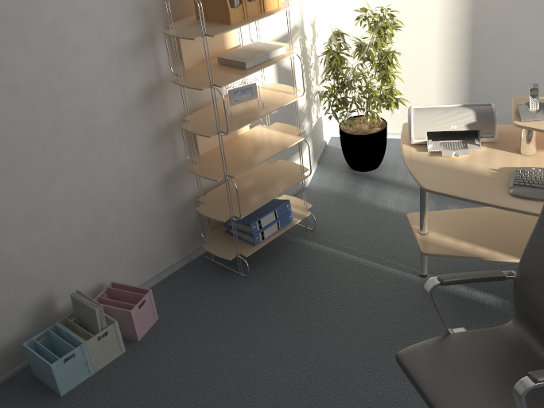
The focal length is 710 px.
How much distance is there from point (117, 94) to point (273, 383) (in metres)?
1.57

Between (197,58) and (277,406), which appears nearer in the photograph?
(277,406)

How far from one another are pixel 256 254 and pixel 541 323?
6.48ft

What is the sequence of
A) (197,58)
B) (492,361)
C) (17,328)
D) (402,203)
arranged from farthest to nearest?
(402,203), (197,58), (17,328), (492,361)

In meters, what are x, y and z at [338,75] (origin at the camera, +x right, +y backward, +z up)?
(0.43, -4.56, 0.84)

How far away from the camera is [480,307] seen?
3518mm

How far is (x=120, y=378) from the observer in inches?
133

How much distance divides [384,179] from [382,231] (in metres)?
0.65

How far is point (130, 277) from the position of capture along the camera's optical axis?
388 cm

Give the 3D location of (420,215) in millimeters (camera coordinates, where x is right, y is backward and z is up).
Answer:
(760, -3588, -61)

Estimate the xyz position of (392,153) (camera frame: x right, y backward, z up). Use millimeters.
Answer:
(872, -5064, 368)

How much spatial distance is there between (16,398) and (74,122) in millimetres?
1306

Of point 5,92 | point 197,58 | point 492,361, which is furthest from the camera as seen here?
point 197,58

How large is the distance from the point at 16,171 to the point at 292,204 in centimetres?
170

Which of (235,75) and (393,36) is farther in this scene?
(393,36)

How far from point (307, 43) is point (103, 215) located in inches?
74.3

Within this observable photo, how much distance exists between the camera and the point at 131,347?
3.55 meters

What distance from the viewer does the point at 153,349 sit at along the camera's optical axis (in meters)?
3.52

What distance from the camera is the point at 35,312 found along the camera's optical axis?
137 inches

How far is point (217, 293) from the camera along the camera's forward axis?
3.86 m

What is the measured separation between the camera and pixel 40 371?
3.35 metres

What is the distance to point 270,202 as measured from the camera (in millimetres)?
4152

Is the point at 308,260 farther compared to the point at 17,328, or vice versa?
the point at 308,260
